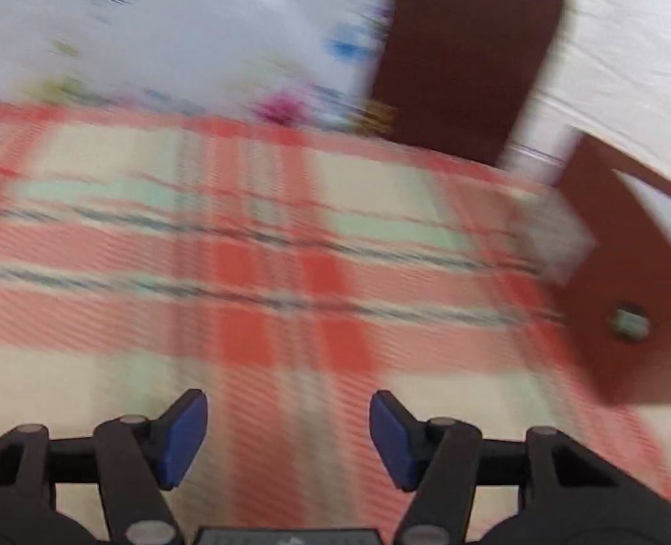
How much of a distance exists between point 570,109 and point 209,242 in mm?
495

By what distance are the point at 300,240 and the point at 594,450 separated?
21.7 cm

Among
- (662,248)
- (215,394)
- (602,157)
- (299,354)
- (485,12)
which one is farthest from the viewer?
(485,12)

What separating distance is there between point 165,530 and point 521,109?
52.2 centimetres

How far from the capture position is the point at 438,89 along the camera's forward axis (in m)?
0.43

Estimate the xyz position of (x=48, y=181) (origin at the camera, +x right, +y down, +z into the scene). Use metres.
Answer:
(-0.171, -0.057, 0.239)

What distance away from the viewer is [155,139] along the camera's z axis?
0.31 m

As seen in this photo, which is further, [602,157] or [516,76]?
[516,76]

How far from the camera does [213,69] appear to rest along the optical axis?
0.36 metres

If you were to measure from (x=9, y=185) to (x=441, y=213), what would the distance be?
30.8 centimetres

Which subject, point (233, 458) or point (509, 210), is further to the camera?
point (509, 210)

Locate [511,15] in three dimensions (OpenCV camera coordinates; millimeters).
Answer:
(182, -256, 393)

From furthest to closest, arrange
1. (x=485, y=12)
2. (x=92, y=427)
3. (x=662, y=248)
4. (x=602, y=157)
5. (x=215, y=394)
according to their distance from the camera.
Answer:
(x=485, y=12)
(x=602, y=157)
(x=662, y=248)
(x=215, y=394)
(x=92, y=427)

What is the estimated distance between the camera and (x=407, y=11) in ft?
1.21

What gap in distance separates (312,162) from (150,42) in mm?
169

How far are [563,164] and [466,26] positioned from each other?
0.551 feet

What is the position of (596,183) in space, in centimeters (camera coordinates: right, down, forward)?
(19.2, -6.6, 29.8)

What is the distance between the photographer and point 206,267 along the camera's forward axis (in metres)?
0.23

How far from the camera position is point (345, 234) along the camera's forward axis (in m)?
0.30

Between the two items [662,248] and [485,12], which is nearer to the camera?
[662,248]

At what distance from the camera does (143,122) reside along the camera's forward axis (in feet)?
1.06

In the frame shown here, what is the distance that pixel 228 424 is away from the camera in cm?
17.1

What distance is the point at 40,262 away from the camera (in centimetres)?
19.5
